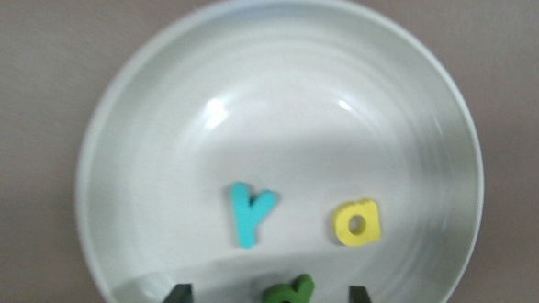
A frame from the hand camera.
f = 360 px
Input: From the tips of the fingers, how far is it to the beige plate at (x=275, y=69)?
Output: 0.11 m
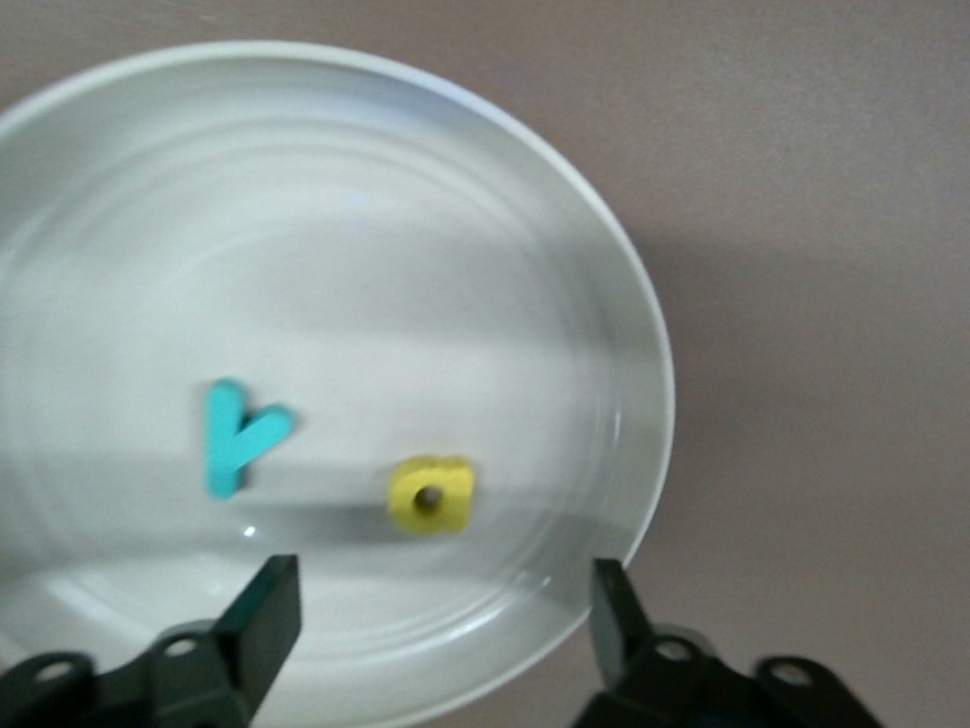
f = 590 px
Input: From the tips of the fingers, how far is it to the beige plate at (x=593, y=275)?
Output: 0.09 m
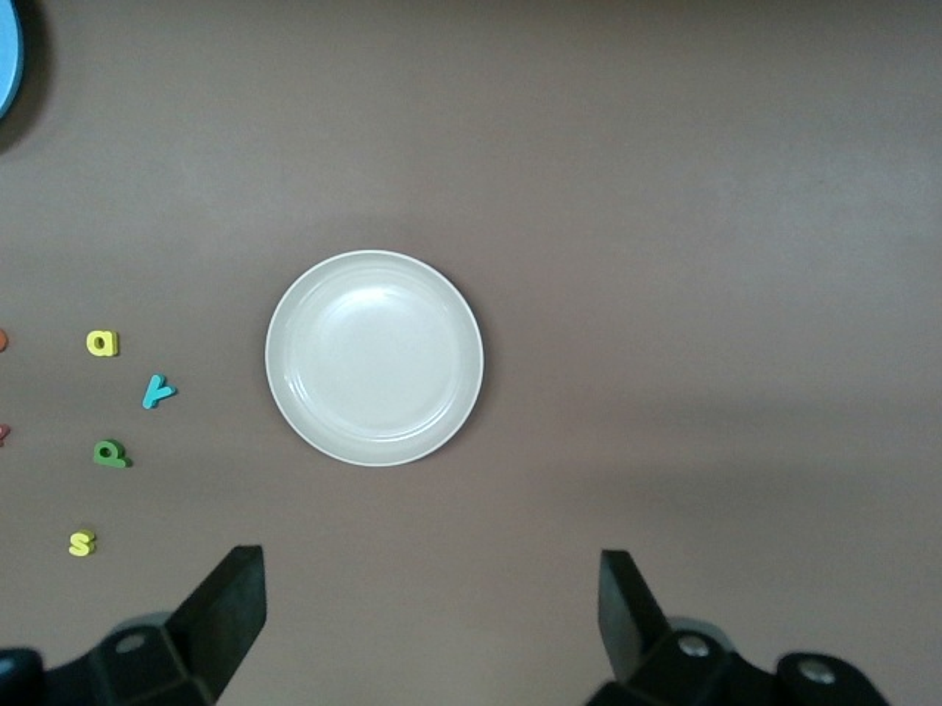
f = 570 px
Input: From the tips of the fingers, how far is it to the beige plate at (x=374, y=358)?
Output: 0.38 m
